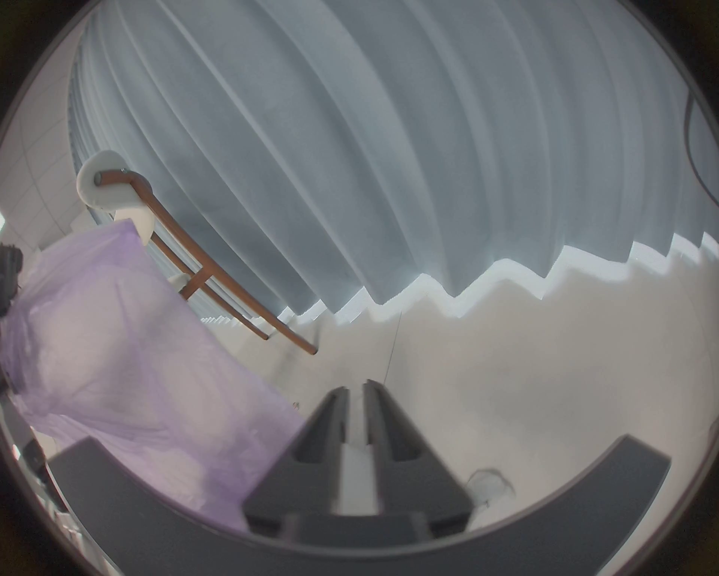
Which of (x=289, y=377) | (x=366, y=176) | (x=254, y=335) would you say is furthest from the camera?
(x=254, y=335)

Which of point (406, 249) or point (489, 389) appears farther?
point (406, 249)

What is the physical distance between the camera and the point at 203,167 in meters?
0.42

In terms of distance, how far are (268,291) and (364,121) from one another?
708mm

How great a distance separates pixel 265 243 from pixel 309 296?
25.4cm

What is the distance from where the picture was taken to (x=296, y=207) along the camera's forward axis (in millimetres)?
475

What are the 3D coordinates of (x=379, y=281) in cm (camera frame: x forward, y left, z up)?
(50.2, -5.4, 1.8)

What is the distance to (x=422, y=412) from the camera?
0.32m

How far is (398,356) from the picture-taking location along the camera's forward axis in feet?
1.44

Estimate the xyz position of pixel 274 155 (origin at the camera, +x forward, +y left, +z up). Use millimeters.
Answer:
(305, 158, 250)

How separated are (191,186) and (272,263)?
36.4 cm

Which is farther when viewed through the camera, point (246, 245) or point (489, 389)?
point (246, 245)

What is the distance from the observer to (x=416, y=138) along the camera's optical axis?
0.769 feet

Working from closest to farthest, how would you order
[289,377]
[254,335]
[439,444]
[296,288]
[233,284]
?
[439,444]
[233,284]
[289,377]
[296,288]
[254,335]

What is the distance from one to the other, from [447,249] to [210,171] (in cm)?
66.5

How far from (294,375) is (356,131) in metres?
0.65

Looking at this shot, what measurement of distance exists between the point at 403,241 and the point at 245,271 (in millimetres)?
624

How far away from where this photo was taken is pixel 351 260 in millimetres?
450

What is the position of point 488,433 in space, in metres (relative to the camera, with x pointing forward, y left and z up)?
(0.231, -0.206, -0.230)

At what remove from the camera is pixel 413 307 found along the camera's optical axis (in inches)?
20.66

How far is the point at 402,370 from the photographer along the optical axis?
0.41 metres

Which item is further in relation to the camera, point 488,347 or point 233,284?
point 233,284

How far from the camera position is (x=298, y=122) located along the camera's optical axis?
0.922 ft
